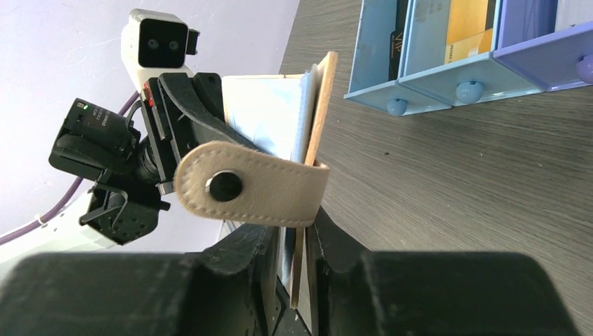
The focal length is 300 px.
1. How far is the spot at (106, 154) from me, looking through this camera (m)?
It's about 0.283 meters away.
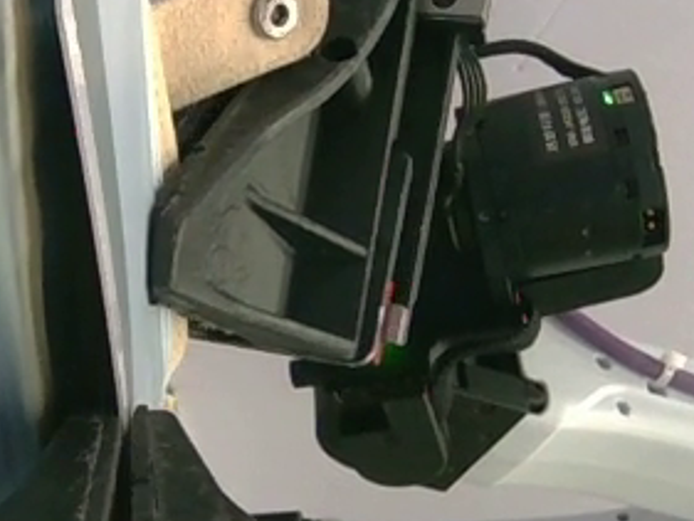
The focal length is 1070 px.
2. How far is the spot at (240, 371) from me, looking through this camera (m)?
It's about 0.862 meters away.
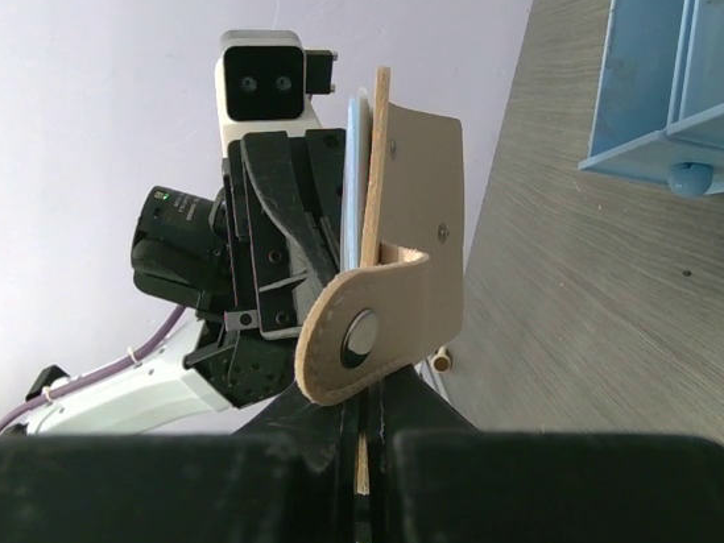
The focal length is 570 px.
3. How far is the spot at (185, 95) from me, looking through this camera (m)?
It's about 0.725 meters away.
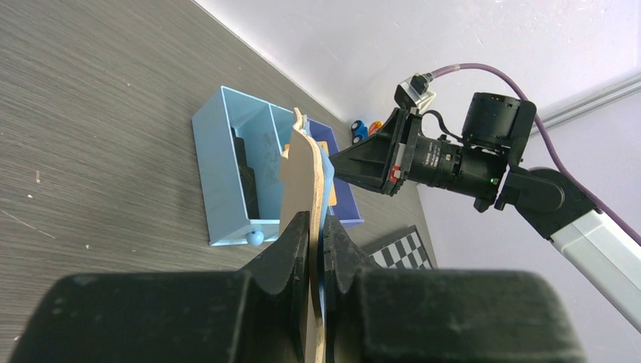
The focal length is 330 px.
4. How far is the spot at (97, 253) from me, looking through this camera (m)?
It's about 0.270 meters away.
